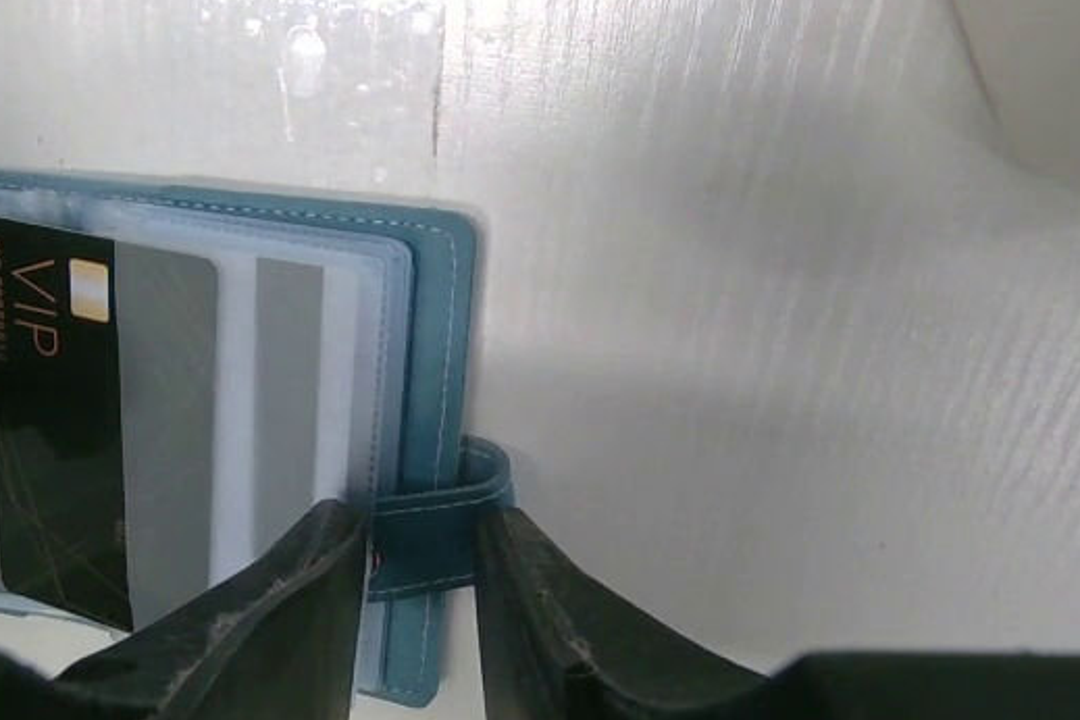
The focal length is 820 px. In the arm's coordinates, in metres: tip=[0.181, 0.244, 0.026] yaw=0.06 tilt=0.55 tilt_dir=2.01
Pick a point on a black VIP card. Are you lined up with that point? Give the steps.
Black VIP card: at (46, 279)
Spot straight below the gripper: (422, 511)
Error right in the picture ≈ -0.075 m
Error up in the picture ≈ 0.040 m
Picture right, in the arm's axes = (cos(yaw), sin(yaw)) = (cos(0.06), sin(0.06)) = (0.998, 0.060)
Picture up, in the arm's axes = (-sin(yaw), cos(yaw)) = (-0.060, 0.998)
Move = error right × picture right + error up × picture up = -0.075 × (0.998, 0.060) + 0.040 × (-0.060, 0.998) = (-0.077, 0.035) m
Target = tip + move = (0.181, 0.244) + (-0.077, 0.035) = (0.104, 0.279) m
Length of the move = √((-0.077)² + 0.035²) = 0.085 m
Lined up (within 0.02 m)? 0.085 ≥ 0.02, so no
